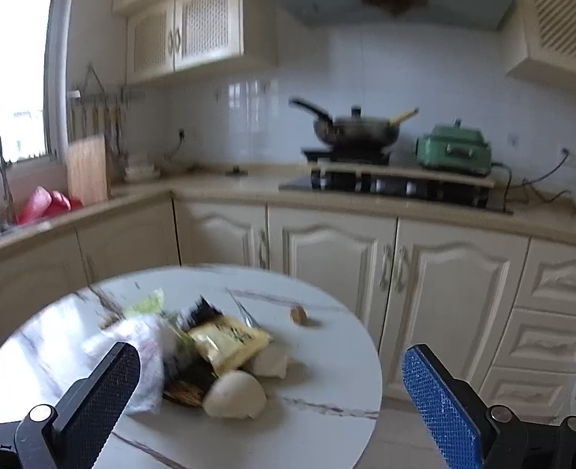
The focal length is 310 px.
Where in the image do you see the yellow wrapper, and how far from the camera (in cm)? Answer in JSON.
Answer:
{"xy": [229, 339], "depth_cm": 35.1}

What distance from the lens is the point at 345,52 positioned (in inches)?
50.89

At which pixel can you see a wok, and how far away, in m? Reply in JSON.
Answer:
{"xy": [356, 130], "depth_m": 0.980}

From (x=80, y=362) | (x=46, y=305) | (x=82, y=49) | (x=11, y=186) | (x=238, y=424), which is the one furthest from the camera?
(x=82, y=49)

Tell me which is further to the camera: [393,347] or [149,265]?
[149,265]

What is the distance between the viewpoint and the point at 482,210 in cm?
79.6

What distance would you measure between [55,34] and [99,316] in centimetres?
155.5

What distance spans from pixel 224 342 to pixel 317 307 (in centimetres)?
18.5

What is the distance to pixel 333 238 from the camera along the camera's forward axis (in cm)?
94.6

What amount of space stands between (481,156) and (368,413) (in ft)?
2.680

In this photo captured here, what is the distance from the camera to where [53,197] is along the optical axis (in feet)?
2.903

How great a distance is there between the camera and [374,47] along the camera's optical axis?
1235 millimetres

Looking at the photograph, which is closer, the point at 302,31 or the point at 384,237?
the point at 384,237

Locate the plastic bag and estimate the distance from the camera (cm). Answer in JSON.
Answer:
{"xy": [148, 352], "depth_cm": 27.8}

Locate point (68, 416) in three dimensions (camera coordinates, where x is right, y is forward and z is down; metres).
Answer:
(-0.058, 0.058, 0.047)

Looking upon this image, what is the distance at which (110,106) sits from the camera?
136.6cm

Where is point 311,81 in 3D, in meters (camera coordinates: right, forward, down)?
(0.123, 1.399, -0.740)

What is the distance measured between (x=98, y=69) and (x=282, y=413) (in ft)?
5.620

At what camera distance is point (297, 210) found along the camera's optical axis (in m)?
0.967

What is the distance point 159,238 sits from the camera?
3.644 feet
